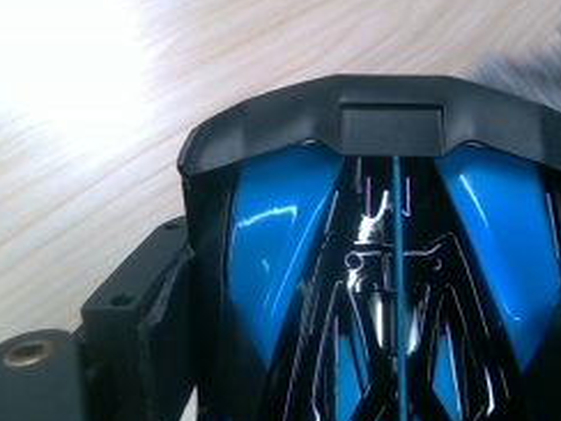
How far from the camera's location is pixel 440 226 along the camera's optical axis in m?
0.07

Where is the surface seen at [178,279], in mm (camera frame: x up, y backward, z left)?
(-10, -77, 15)

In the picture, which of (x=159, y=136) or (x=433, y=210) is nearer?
(x=433, y=210)

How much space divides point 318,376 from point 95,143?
0.18 metres

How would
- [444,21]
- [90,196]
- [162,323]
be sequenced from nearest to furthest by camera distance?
1. [162,323]
2. [90,196]
3. [444,21]

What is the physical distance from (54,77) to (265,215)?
0.707ft

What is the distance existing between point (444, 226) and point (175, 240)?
4.4cm

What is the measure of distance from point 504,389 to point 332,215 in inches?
1.43

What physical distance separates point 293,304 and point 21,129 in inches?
7.84

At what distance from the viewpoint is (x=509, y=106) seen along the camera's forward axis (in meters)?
0.07

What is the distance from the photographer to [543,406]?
6.9 centimetres

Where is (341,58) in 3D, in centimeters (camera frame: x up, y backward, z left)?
(8.4, -27.5, -3.4)

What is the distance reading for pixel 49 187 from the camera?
212mm

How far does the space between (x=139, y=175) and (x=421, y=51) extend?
0.571ft

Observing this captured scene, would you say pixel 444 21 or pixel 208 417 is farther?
pixel 444 21

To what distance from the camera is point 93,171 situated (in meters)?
0.22

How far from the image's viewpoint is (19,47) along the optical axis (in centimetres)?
26.6

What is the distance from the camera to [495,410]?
7.0cm

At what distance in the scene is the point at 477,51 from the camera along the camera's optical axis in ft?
0.94

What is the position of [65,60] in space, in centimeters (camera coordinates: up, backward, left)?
(7.5, -26.1, 10.6)

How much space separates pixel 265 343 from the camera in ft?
0.25

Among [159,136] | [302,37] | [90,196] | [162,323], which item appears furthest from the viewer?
[302,37]

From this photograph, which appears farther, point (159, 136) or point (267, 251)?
point (159, 136)
